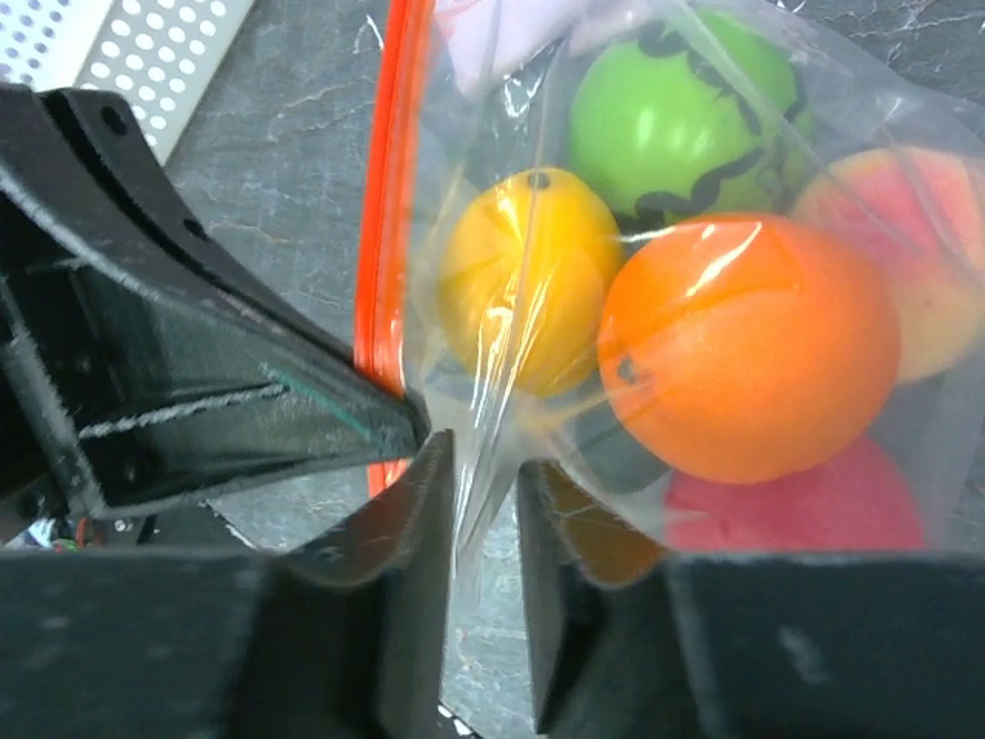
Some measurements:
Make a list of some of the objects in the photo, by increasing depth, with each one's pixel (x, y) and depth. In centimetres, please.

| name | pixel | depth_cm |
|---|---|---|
| orange toy fruit | [733, 348] | 16.1 |
| orange toy fruit | [528, 268] | 17.8 |
| green toy watermelon | [656, 128] | 20.2 |
| white perforated basket | [162, 56] | 40.1 |

